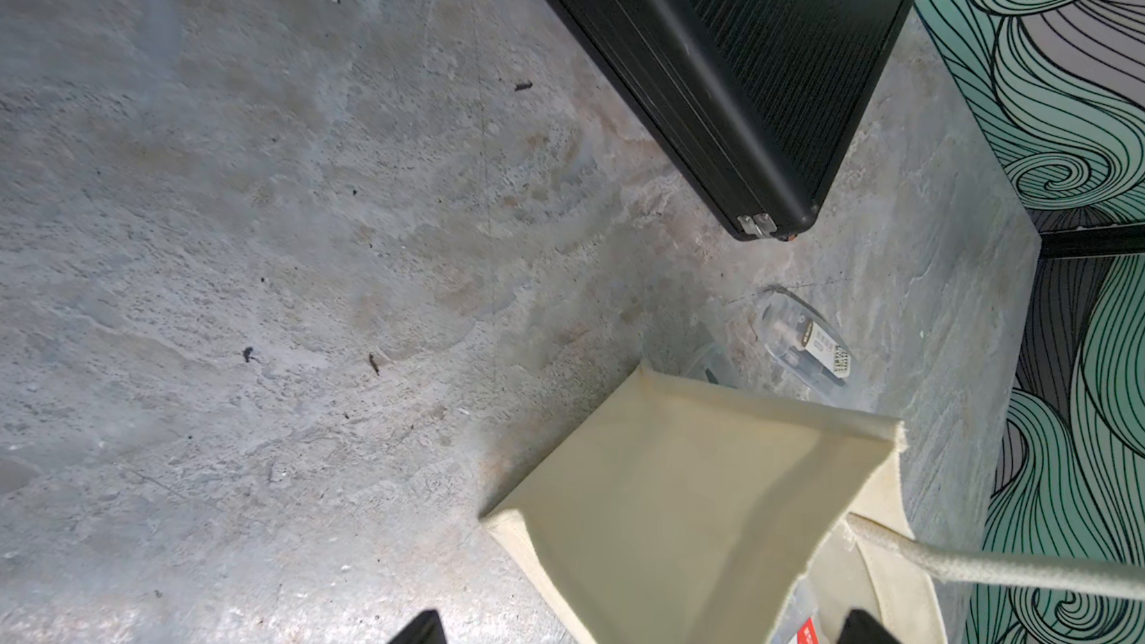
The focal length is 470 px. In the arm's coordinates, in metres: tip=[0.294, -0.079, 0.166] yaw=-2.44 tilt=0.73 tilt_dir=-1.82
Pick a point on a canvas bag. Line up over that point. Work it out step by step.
Canvas bag: pixel (667, 527)
Going straight down, the gripper lands at: (444, 452)
Gap right in the image ≈ 0.057 m
Gap up in the image ≈ -0.016 m
Image right, in the arm's axes = (cos(yaw), sin(yaw)) = (cos(-2.44), sin(-2.44)) = (-0.764, -0.645)
Image up, in the arm's axes = (-sin(yaw), cos(yaw)) = (0.645, -0.764)
Move = gap right × image right + gap up × image up = 0.057 × (-0.764, -0.645) + (-0.016) × (0.645, -0.764) = (-0.054, -0.025) m
New position = tip + move = (0.294, -0.079) + (-0.054, -0.025) = (0.240, -0.104) m
Length of the move = √((-0.054)² + (-0.025)²) = 0.060 m
Lined up to begin with (within 0.02 m)? 0.060 ≥ 0.02, so no
